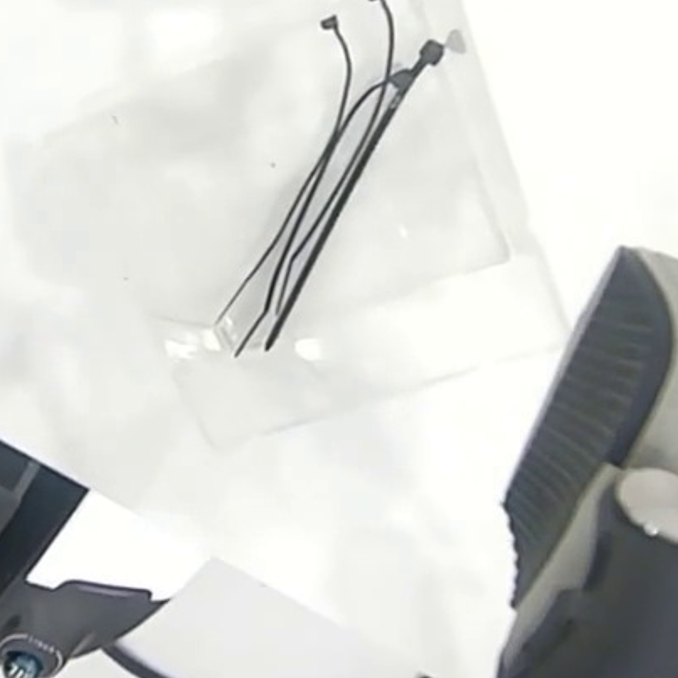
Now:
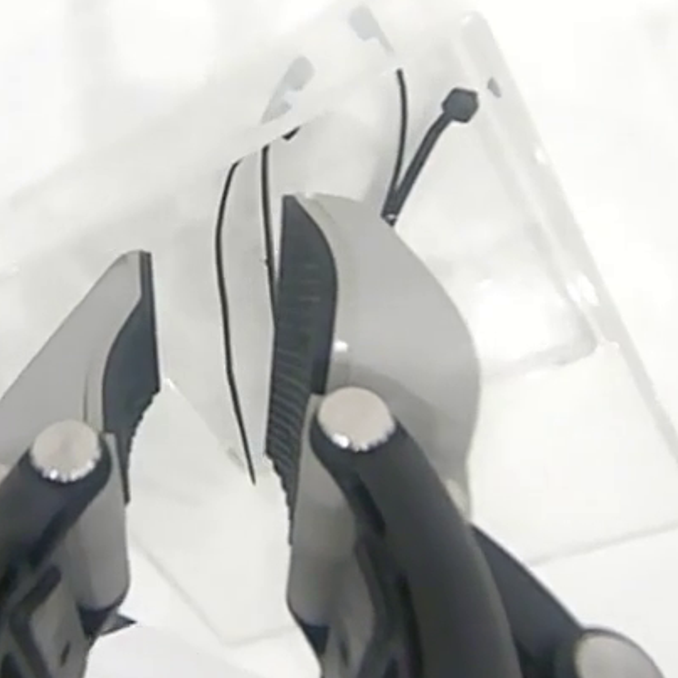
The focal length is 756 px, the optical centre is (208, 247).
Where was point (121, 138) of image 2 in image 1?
[147, 79]
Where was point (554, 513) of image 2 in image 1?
[472, 403]
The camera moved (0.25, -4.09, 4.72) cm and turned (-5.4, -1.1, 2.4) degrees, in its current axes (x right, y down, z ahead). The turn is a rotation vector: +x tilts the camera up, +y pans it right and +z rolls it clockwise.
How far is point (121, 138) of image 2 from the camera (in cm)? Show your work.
In image 1: (147, 79)
Lens distortion: small
With the camera's turn undone = (147, 79) rotated by (5.4, 1.1, -2.4) degrees = (152, 5)
Shift in y = 5 - 138 = -133 px
Pixels from centre = 5 - 247 = -242 px
Depth = (focal length * move down - pixels from centre * move ahead) / shift = (756 * (-4.09) - (-242) * 4.72) / (-133) = (-3092.04 - (-1142.24)) / (-133) = -1949.8 / (-133) = 14.7 cm
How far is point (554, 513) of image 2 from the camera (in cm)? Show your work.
In image 1: (472, 403)
Lens distortion: small
With the camera's turn undone = (472, 403) rotated by (5.4, 1.1, -2.4) degrees = (489, 319)
Shift in y = 319 - 513 = -194 px
Pixels from centre = 319 - 247 = 72 px
Depth = (focal length * move down - pixels from centre * move ahead) / shift = (756 * (-4.09) - 72 * 4.72) / (-194) = (-3092.04 - 339.84) / (-194) = -3431.88 / (-194) = 17.7 cm
